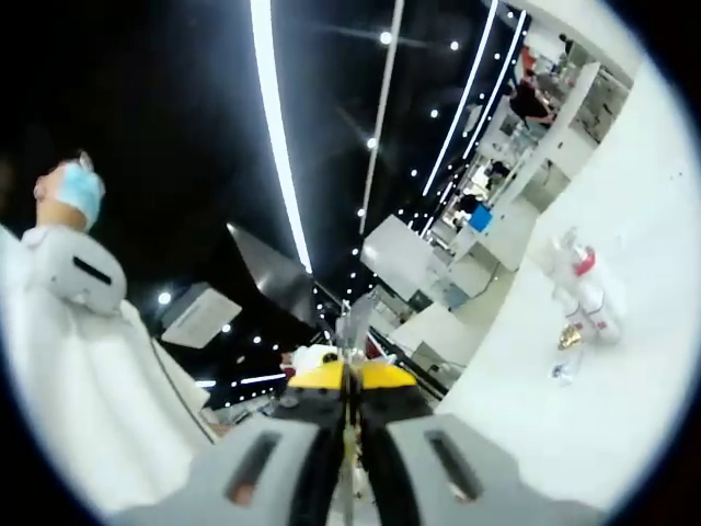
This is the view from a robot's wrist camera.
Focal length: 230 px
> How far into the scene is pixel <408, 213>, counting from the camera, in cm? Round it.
539
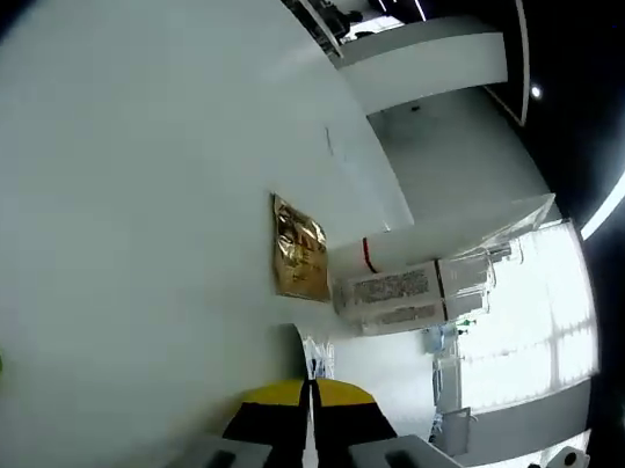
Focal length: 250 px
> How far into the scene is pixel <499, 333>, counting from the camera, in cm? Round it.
166
